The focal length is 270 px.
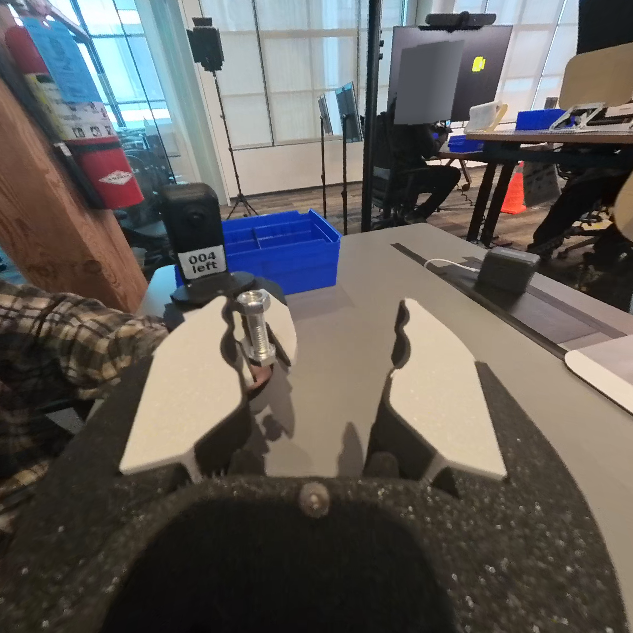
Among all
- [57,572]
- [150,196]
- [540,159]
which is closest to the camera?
[57,572]

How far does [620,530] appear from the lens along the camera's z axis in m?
0.201

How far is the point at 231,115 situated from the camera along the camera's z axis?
3980mm

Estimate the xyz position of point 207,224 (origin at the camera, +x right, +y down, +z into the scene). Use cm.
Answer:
(-9.3, -7.9, 22.6)

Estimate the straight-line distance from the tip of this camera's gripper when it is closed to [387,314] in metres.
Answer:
0.324

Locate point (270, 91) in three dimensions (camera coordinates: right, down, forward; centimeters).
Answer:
(-69.4, -336.9, 398.2)

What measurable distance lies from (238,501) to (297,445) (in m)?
0.245

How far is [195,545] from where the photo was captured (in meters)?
0.043

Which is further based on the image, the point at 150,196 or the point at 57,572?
the point at 150,196

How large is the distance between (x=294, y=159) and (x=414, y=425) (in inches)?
202.57

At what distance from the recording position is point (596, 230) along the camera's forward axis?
2068mm

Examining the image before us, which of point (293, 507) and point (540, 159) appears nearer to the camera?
point (293, 507)

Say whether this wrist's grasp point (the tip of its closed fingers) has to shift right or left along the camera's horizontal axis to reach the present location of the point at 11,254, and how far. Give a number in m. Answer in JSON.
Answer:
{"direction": "left", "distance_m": 0.666}

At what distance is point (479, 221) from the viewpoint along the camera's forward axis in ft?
7.818

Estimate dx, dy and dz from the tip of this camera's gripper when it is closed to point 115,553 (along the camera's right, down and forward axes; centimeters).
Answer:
(-3.2, 4.7, -10.1)

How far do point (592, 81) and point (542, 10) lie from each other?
17.809 ft

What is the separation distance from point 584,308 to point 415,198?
2239 millimetres

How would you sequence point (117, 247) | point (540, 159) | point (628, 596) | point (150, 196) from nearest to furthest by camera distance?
point (628, 596)
point (117, 247)
point (540, 159)
point (150, 196)

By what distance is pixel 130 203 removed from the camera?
0.640m

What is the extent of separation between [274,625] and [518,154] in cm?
223.9

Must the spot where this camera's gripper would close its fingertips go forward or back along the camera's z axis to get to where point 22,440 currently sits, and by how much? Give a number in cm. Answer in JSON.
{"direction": "forward", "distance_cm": 15.2}

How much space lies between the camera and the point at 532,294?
1.513 feet

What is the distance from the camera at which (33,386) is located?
1.070 feet

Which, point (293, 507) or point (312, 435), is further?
point (312, 435)

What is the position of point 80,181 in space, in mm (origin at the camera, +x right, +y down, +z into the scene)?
(-510, -291, 573)

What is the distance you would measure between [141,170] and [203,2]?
2709 mm

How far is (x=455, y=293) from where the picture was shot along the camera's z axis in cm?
47.8
